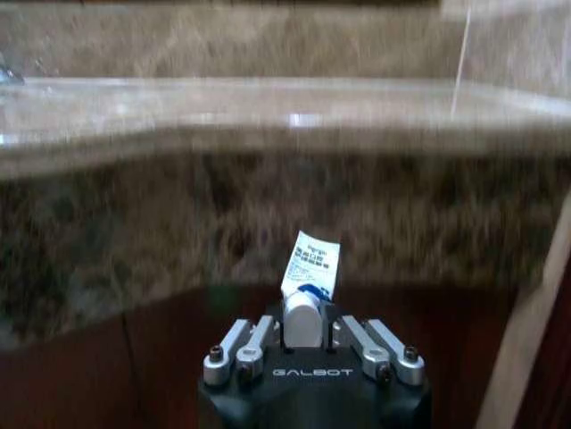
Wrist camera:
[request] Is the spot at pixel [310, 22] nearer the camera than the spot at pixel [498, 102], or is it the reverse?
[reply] spot at pixel [498, 102]
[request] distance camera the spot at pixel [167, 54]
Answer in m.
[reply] 0.621
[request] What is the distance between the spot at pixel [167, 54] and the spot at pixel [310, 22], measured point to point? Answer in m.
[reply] 0.310
